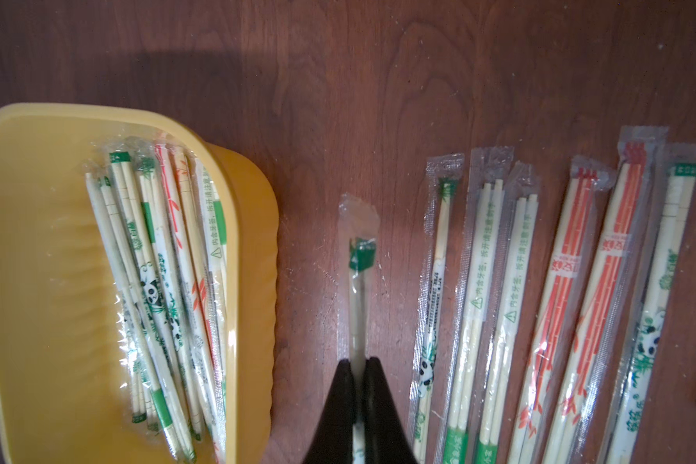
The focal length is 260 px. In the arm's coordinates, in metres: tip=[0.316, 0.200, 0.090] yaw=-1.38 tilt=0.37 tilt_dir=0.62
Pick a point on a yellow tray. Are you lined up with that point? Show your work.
Yellow tray: at (259, 238)
Going straight down, the gripper lands at: (387, 295)
Gap right in the picture: about -0.066 m
Gap up in the picture: about 0.039 m
Picture right, in the arm's axes = (cos(yaw), sin(yaw)) = (cos(-1.38), sin(-1.38)) = (0.190, -0.982)
Picture up, in the arm's axes = (-sin(yaw), cos(yaw)) = (0.982, 0.190)
Move = gap right * picture right + gap up * picture up = -0.066 * (0.190, -0.982) + 0.039 * (0.982, 0.190) = (0.026, 0.072) m
Target = tip + move = (0.316, 0.200) + (0.026, 0.072) = (0.342, 0.272) m
Distance to move = sqrt(0.026^2 + 0.072^2) = 0.077 m
Lined up (within 0.02 m)? 0.077 >= 0.02, so no
